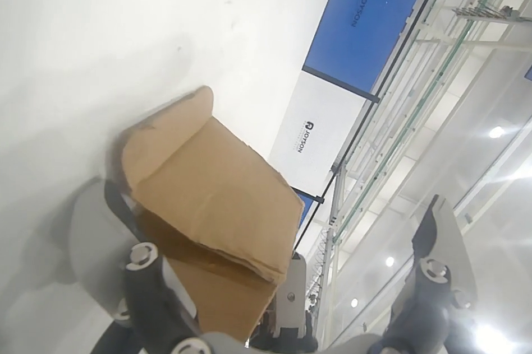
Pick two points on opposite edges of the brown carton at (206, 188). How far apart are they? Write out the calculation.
Actual size: about 10.1 cm
Endpoints: (161, 111), (271, 299)
Apparent size = sqrt((271 - 161)^2 + (299 - 111)^2) = 218 px
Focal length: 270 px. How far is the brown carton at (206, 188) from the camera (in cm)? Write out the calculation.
Distance from the camera = focal length * actual size / apparent size = 270 * 10.1 / 218 = 12.5 cm
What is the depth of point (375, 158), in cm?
610.2
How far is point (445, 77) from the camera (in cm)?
505.3
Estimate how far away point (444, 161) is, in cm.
518.6
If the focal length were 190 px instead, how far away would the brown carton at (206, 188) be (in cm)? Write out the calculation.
Distance from the camera = focal length * actual size / apparent size = 190 * 10.1 / 218 = 8.8 cm
